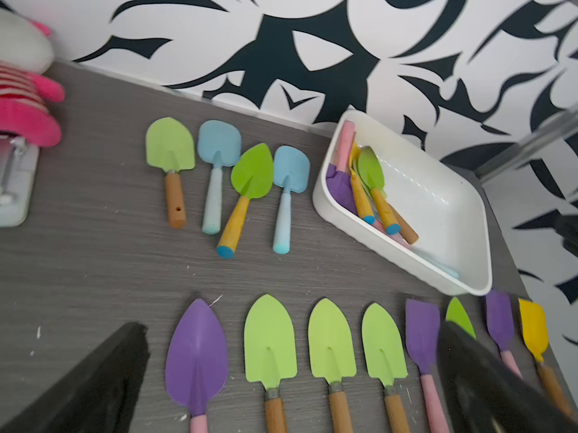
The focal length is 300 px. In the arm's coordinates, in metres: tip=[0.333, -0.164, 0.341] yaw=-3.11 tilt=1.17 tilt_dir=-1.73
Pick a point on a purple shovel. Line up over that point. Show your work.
Purple shovel: at (197, 359)
Going straight down, the gripper lands at: (168, 398)
Offset right in the image: about 0.024 m
Offset up in the image: about 0.034 m
Image right, in the arm's axes = (cos(yaw), sin(yaw)) = (cos(-3.11), sin(-3.11)) = (-1.000, -0.032)
Image up, in the arm's axes = (-sin(yaw), cos(yaw)) = (0.032, -1.000)
Move = offset right * image right + offset up * image up = 0.024 * (-1.000, -0.032) + 0.034 * (0.032, -1.000) = (-0.023, -0.035) m
New position = tip + move = (0.333, -0.164) + (-0.023, -0.035) = (0.310, -0.199) m
Distance to move = sqrt((-0.023)^2 + (-0.035)^2) = 0.042 m
Lined up before the move (within 0.02 m)? 0.042 >= 0.02, so no
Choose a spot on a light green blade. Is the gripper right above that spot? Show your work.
Light green blade: at (268, 330)
Going straight down, the gripper lands at: (168, 398)
Offset right in the image: about 0.113 m
Offset up in the image: about 0.071 m
Image right, in the arm's axes = (cos(yaw), sin(yaw)) = (cos(-3.11), sin(-3.11)) = (-1.000, -0.032)
Image up, in the arm's axes = (-sin(yaw), cos(yaw)) = (0.032, -1.000)
Move = offset right * image right + offset up * image up = 0.113 * (-1.000, -0.032) + 0.071 * (0.032, -1.000) = (-0.111, -0.075) m
New position = tip + move = (0.333, -0.164) + (-0.111, -0.075) = (0.222, -0.239) m
Distance to move = sqrt((-0.111)^2 + (-0.075)^2) = 0.134 m
Lined up (within 0.02 m)? 0.134 >= 0.02, so no
